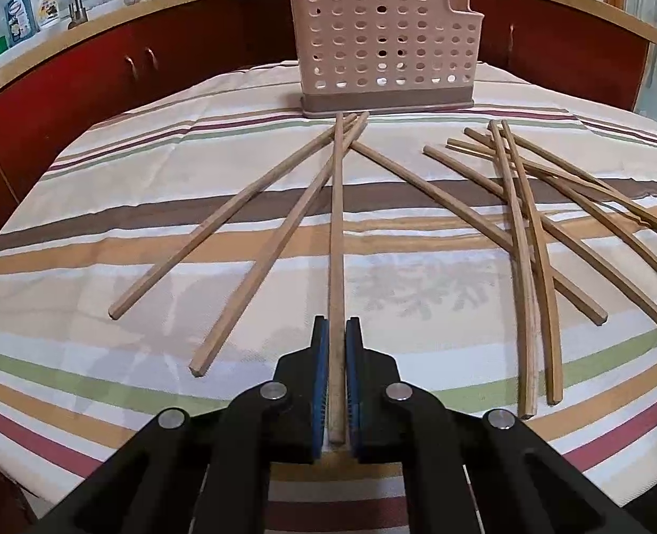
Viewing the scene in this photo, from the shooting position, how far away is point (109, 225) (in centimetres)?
20.8

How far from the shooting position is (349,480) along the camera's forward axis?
0.101 meters

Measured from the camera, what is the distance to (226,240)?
187 millimetres

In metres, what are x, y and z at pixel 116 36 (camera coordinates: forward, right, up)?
(0.468, -0.471, 0.490)

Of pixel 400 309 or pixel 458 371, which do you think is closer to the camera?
pixel 458 371

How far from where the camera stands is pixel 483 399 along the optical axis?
0.380ft

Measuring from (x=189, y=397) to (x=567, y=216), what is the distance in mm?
248

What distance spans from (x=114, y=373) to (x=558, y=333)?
0.215m

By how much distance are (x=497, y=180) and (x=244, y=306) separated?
7.41 inches

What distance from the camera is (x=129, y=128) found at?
340 millimetres

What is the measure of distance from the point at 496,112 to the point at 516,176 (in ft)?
0.446

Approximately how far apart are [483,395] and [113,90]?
2.658ft

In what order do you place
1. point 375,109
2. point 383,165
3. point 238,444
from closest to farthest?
point 238,444
point 383,165
point 375,109

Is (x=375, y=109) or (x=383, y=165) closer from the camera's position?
(x=383, y=165)

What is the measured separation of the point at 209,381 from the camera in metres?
0.131

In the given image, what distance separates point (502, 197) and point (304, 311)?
5.88 inches

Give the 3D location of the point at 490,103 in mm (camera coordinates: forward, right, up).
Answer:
(301, 181, 180)

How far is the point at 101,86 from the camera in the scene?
1.646 feet

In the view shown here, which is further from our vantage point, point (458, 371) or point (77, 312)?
point (77, 312)

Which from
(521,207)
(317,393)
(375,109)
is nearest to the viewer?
(317,393)

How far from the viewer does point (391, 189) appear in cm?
20.7

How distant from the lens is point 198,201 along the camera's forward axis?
8.47 inches

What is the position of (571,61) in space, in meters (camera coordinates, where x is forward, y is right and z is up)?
(0.453, 0.522, 0.434)
